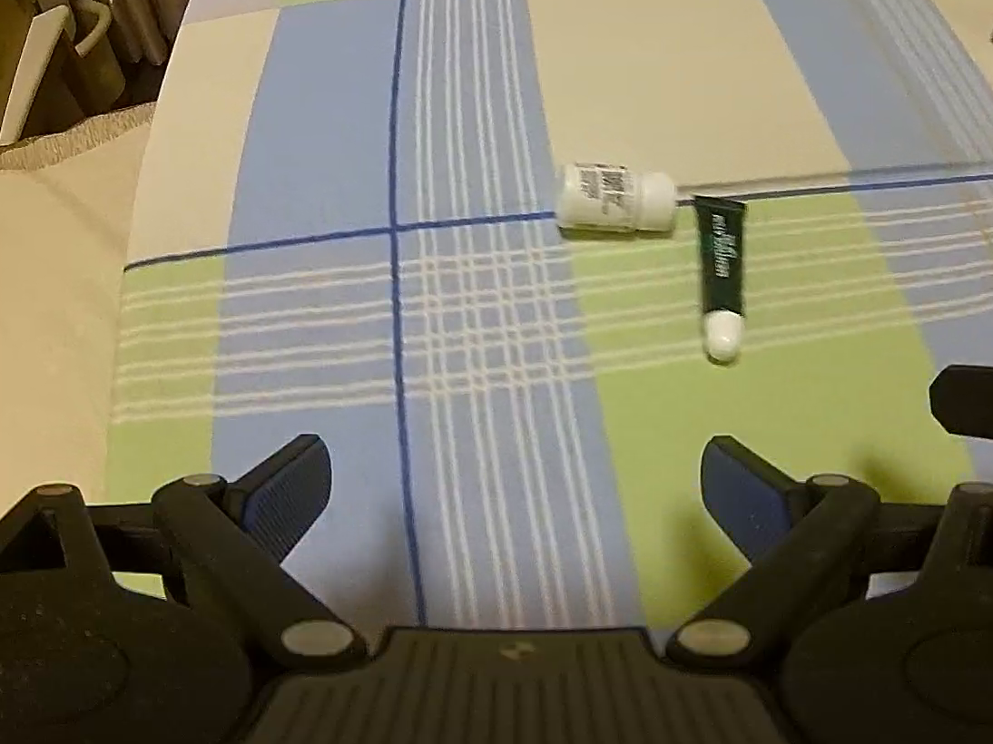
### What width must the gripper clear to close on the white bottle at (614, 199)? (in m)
approximately 0.028 m

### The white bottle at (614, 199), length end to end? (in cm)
approximately 5.0 cm

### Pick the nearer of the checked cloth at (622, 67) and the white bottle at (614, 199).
the white bottle

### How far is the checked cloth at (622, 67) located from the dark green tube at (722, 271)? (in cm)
approximately 13.1 cm

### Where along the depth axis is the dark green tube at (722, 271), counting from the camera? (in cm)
approximately 25.9 cm

